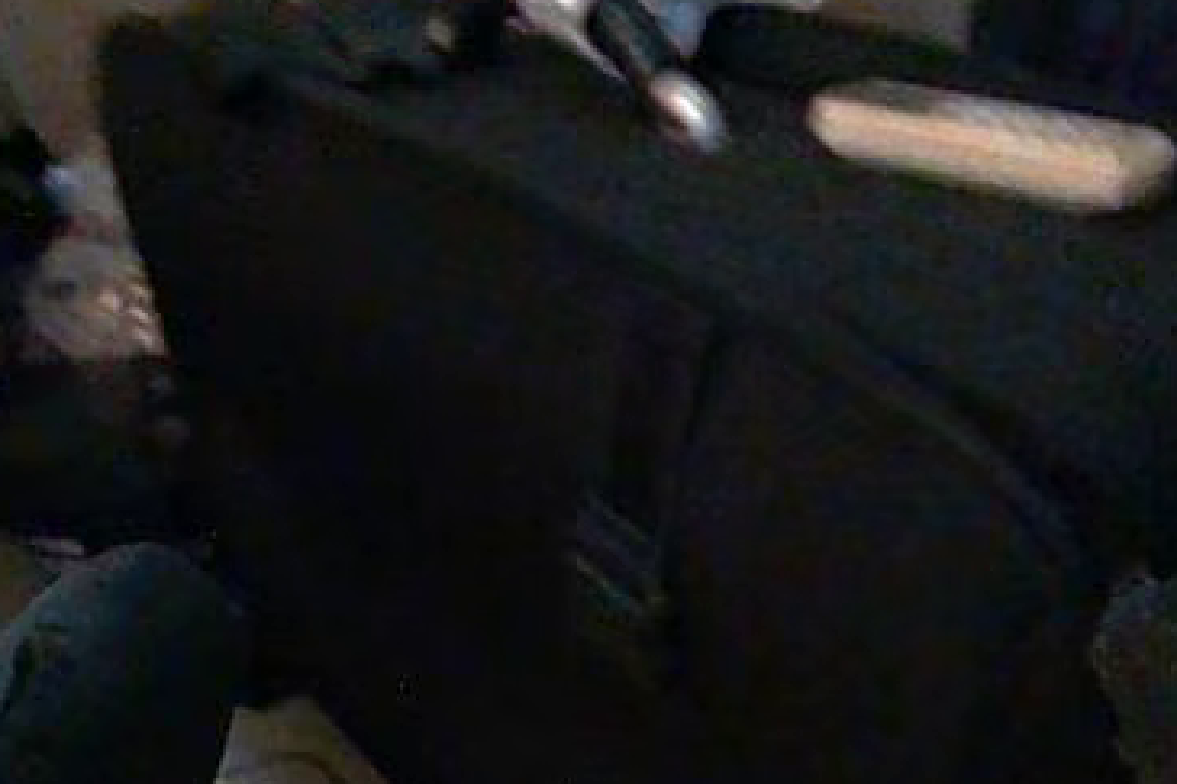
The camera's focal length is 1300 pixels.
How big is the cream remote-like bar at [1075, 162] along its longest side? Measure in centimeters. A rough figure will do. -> Approximately 13 cm.
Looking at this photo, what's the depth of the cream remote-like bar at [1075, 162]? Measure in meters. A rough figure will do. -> Estimated at 0.44 m.
